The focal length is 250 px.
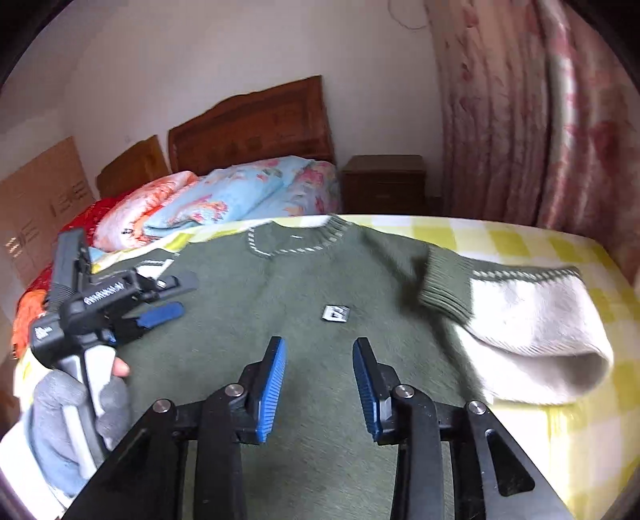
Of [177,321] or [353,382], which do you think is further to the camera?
[177,321]

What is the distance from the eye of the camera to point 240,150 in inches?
59.11

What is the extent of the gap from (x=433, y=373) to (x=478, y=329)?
6.6cm

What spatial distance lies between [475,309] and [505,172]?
53.2 cm

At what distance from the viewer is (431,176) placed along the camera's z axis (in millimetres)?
1387

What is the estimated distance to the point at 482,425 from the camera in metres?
0.053

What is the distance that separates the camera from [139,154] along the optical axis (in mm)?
1689

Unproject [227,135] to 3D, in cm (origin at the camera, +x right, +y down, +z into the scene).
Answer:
(-65.8, -102.9, 145.9)

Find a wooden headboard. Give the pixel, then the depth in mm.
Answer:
(256, 124), 1379 mm

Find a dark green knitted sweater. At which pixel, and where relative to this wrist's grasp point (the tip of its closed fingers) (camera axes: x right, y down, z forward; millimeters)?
(300, 280), offset (-20, -34, 120)

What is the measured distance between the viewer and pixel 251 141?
1.447 metres

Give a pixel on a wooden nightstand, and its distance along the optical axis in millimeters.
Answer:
[384, 184], 1228 millimeters

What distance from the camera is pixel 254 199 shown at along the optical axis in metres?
0.978

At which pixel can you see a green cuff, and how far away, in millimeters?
(444, 288), 189 millimeters

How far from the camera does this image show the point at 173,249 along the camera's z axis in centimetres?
40.8

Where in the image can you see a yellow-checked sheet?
(520, 240)

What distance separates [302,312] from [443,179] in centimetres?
139.8

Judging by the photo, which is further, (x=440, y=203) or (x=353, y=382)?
(x=440, y=203)

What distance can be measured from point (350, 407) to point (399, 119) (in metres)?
1.567

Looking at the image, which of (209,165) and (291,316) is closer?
(291,316)

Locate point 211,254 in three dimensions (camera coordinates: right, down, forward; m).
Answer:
(-0.154, -0.034, 0.328)

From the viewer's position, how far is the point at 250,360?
184mm
